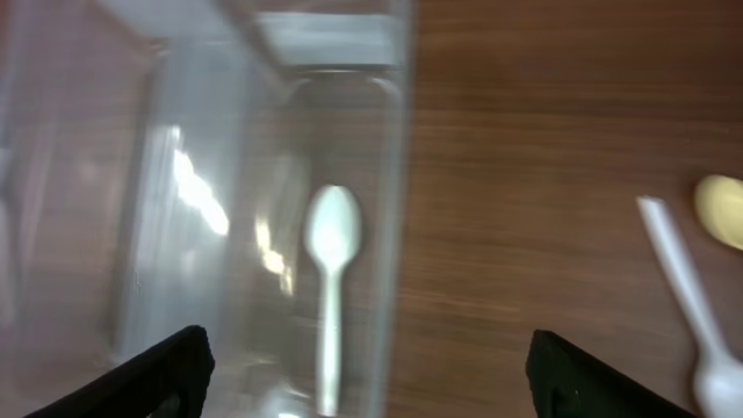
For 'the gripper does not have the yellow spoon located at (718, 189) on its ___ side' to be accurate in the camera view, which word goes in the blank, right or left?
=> left
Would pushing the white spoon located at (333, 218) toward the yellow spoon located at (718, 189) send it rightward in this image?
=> yes
